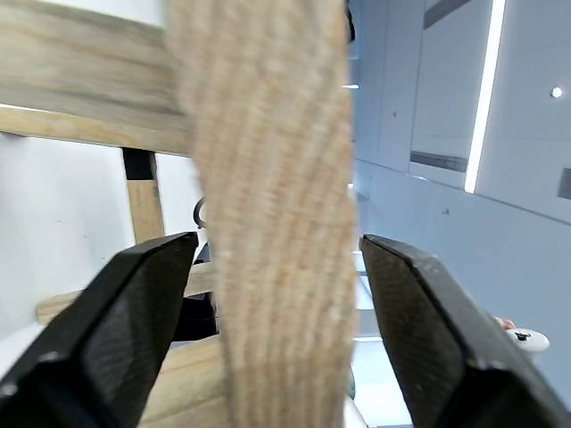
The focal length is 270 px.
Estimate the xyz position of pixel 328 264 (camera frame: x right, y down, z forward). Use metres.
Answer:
(0.011, 0.009, 0.071)

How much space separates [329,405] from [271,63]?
93 millimetres

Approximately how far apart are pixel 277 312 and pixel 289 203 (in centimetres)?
2.9

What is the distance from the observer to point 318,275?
0.071 metres

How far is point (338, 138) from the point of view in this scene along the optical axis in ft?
0.225

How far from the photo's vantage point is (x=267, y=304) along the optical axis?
2.82 inches

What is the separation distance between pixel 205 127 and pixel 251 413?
7.9 cm

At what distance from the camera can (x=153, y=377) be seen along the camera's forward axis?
0.071 meters

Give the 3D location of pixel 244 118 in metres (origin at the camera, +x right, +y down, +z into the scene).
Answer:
(-0.010, -0.028, 0.068)

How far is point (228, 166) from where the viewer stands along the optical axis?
69 millimetres

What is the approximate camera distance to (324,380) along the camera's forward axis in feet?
0.254

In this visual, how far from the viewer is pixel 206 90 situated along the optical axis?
0.067 meters

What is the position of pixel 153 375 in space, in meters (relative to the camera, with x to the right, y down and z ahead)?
(-0.035, 0.038, 0.071)

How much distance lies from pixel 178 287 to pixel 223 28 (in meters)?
0.073

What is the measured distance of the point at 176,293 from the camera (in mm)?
84

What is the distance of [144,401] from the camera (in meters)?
0.067
